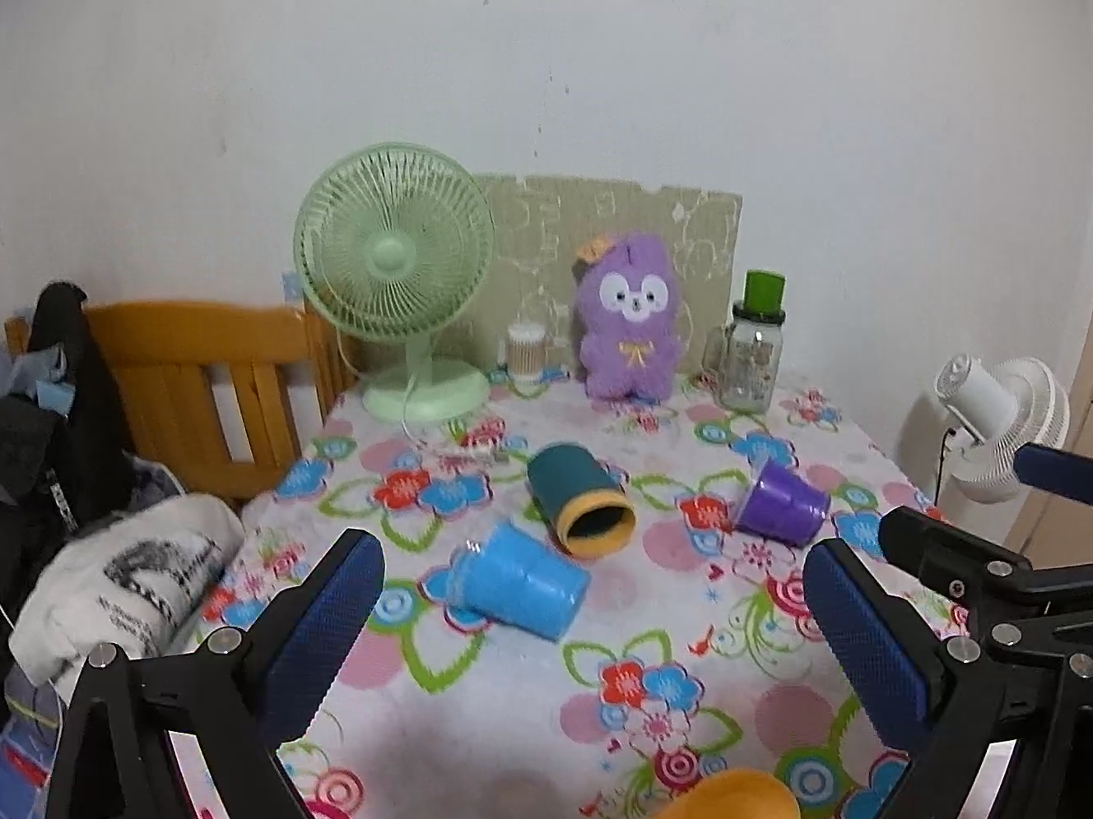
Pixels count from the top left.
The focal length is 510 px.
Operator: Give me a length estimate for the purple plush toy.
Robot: 22.0 cm
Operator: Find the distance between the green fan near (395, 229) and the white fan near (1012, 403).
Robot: 99.4 cm
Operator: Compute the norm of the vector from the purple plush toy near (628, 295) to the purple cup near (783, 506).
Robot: 35.9 cm
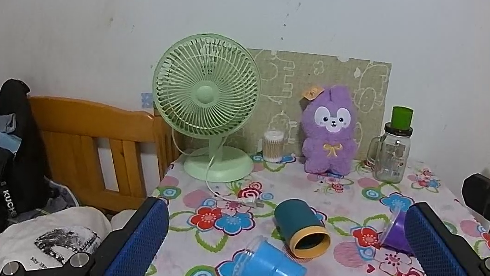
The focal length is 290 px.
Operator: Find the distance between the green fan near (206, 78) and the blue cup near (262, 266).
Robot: 35.1 cm
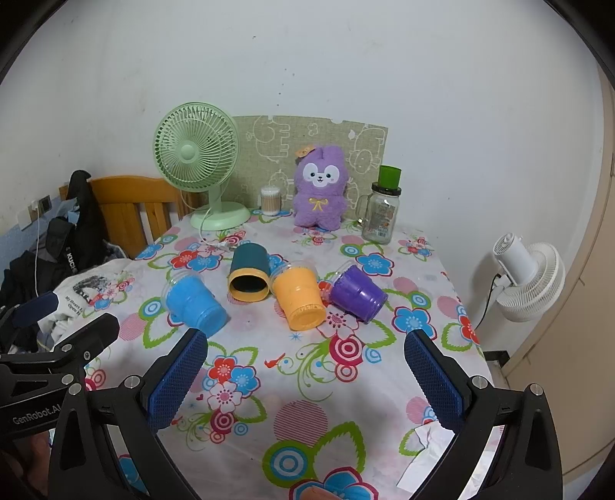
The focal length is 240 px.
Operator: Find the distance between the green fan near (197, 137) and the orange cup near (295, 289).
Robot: 38.6 cm
